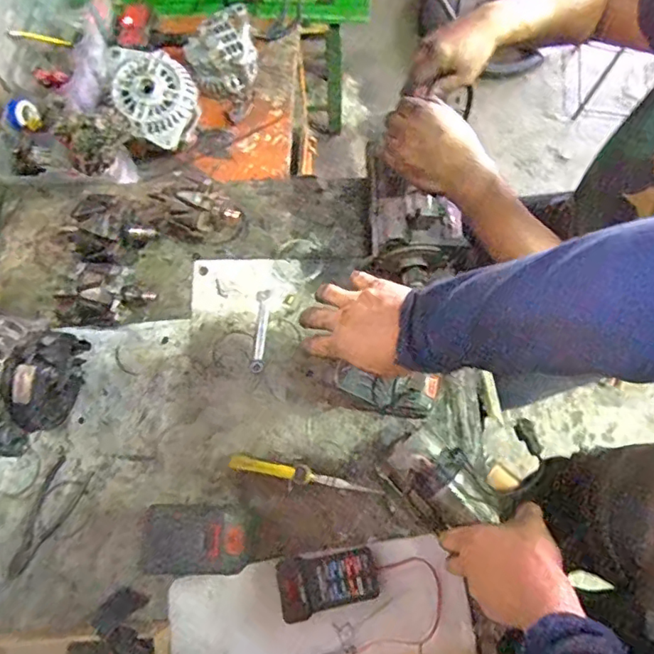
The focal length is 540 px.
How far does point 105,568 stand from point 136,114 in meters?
0.662

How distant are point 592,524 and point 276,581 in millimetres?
387

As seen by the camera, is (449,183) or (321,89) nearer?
(449,183)

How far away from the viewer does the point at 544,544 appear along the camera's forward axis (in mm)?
516

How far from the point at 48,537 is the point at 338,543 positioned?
37.5 cm

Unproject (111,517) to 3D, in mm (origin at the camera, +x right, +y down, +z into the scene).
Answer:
(-279, 246, 714)

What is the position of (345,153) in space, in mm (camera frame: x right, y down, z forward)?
(54, -491, 1514)

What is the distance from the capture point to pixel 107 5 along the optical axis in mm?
1030

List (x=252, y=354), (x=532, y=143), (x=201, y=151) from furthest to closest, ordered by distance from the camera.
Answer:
(x=532, y=143) → (x=201, y=151) → (x=252, y=354)

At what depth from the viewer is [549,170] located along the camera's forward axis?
4.882ft

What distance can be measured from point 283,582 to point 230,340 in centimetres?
32.7

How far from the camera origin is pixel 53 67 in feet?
3.095

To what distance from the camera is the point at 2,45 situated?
0.930 metres

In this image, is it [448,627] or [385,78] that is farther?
[385,78]

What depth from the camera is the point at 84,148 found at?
33.64 inches

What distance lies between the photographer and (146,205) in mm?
858

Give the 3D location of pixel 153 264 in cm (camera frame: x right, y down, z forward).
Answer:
(-26.3, -9.5, 82.6)

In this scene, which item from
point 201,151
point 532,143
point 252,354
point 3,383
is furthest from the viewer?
point 532,143

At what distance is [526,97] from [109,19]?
1.138 meters

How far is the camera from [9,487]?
73.8 centimetres

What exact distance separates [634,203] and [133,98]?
77.1cm

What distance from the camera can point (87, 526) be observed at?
2.326ft
